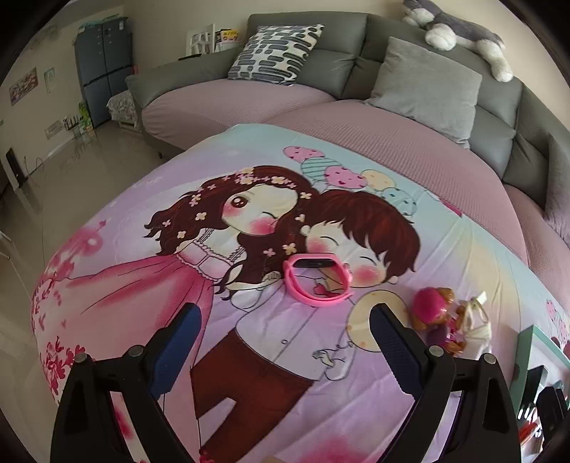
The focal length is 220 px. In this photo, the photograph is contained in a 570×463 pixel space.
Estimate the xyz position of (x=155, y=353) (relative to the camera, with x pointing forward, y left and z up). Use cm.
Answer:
(6.6, 4.9, -4.1)

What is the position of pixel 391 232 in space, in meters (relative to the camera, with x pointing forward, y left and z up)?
(0.239, -0.128, 0.016)

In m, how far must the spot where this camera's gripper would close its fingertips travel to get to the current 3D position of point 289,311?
0.060

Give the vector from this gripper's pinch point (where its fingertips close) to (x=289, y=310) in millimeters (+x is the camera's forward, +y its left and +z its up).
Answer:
(55, -5, -22)

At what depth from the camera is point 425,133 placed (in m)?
0.491

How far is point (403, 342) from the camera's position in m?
0.074

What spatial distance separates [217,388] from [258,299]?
87 mm

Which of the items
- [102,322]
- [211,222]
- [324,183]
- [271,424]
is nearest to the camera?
[271,424]

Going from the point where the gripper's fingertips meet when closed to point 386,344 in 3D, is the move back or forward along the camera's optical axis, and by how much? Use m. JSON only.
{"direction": "back", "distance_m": 0.043}

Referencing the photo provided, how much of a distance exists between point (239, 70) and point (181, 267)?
1.034 metres

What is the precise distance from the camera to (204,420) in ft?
0.395

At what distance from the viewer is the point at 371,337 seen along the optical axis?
0.171 metres

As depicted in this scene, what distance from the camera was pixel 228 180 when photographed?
0.279 m

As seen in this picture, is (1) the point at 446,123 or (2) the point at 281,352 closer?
(2) the point at 281,352

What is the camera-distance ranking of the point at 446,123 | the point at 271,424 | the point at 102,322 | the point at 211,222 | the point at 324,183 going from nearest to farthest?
the point at 271,424 → the point at 102,322 → the point at 211,222 → the point at 324,183 → the point at 446,123

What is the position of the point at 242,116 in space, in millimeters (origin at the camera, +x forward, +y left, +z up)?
(545, 121, 371)

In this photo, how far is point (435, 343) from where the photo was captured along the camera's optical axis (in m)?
0.152

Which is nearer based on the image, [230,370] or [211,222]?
[230,370]

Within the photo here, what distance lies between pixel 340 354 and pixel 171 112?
0.941 m

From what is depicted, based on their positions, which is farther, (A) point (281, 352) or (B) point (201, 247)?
(B) point (201, 247)

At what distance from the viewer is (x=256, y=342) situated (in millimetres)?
165

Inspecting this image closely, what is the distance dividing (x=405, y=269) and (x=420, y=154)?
1.155 feet

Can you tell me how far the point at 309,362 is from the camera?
15.8 centimetres

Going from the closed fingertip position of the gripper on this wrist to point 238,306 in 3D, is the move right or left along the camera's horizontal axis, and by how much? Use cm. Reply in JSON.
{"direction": "left", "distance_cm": 3.9}

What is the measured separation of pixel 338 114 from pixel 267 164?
0.361 metres

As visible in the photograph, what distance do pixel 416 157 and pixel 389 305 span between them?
37.3 cm

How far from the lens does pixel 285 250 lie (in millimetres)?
221
